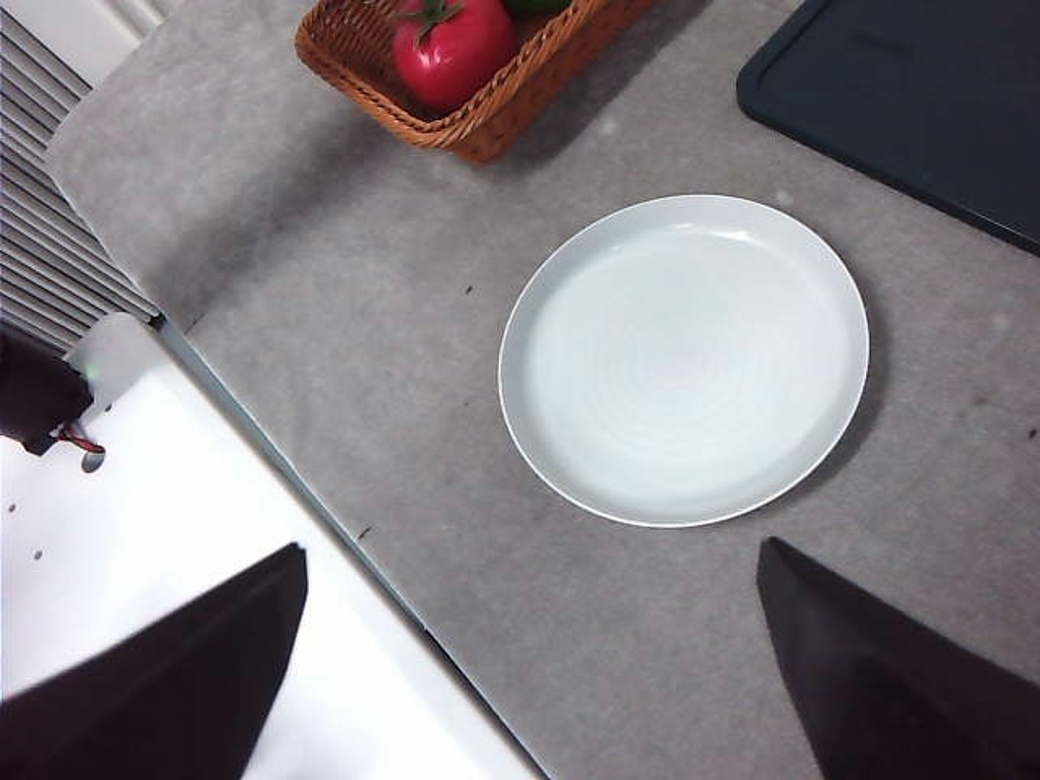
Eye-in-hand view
Suppose the plate @ (x=684, y=356) gets bumped leftward in the photo. Does that move it toward the centre?
[1] yes [2] no
[1]
Measured horizontally, which side edge of the photo is a longer distance from the dark tray @ (x=915, y=90): left or right?
[1] right [2] left
[2]
Which half of a mirrored copy of this photo contains the part of the basket @ (x=345, y=36), left or right?
[1] left [2] right
[2]
